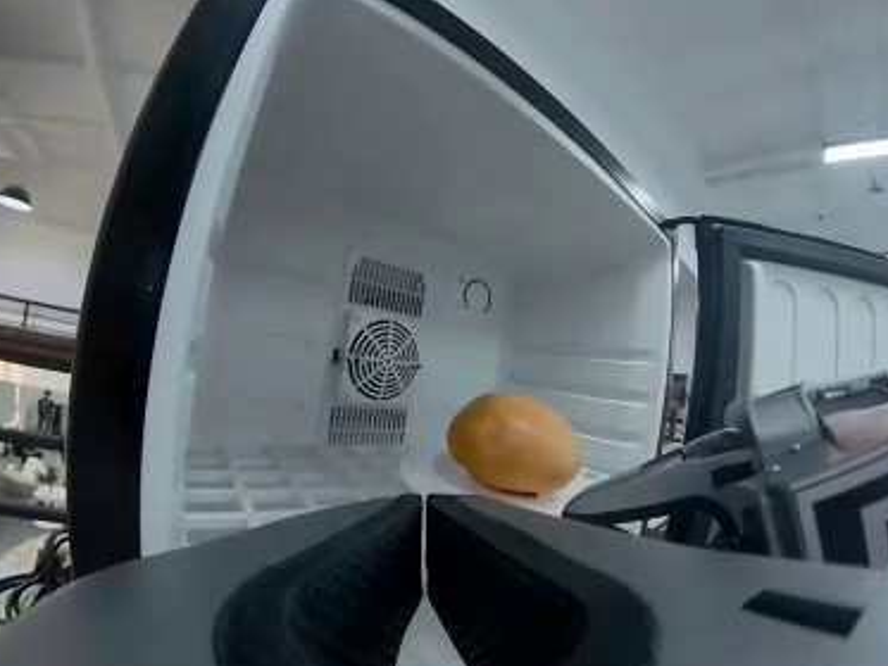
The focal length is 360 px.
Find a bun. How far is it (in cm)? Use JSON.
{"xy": [513, 443], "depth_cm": 23.4}
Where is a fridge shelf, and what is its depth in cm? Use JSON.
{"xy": [265, 481], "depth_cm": 21.1}
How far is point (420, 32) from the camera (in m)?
0.133
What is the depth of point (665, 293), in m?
0.309
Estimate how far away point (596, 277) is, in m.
0.369
